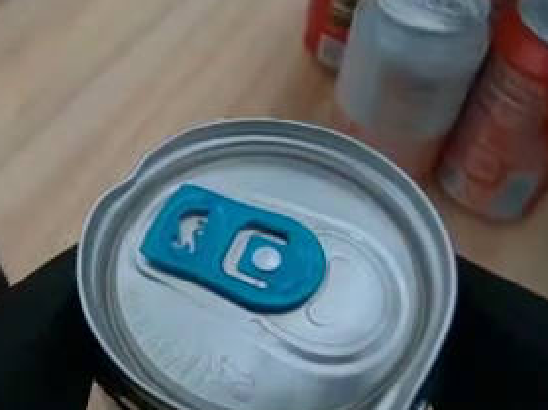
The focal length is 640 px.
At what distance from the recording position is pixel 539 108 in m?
0.31

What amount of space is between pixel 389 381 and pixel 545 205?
34.6 centimetres

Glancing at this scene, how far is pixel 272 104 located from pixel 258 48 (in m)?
0.06

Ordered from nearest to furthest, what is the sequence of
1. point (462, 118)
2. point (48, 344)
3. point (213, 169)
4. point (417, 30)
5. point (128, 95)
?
point (48, 344), point (213, 169), point (417, 30), point (462, 118), point (128, 95)

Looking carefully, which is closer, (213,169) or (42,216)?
(213,169)

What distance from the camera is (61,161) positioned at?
1.239 ft

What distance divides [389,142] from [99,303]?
274 millimetres

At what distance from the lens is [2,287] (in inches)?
10.21

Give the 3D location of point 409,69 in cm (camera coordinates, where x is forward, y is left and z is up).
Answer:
(30.2, -6.2, 6.3)

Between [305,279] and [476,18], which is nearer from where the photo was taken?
[305,279]

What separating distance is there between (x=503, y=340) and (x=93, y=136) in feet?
1.14

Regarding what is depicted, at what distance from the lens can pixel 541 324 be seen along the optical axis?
0.08 m

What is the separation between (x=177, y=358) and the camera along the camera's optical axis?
7.9 centimetres

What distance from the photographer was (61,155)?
14.95 inches

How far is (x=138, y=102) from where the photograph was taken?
1.359 feet

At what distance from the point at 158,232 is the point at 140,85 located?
0.35 meters

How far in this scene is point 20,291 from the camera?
0.265ft

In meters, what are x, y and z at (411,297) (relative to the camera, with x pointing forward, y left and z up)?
(0.088, -0.018, -0.012)

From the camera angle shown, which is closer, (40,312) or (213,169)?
(40,312)

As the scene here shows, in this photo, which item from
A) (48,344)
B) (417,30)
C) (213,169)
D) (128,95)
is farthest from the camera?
(128,95)

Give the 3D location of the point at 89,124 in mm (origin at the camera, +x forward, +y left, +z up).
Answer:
(398, 120, 52)

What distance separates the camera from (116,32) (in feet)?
1.49

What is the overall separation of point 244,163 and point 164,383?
0.118ft
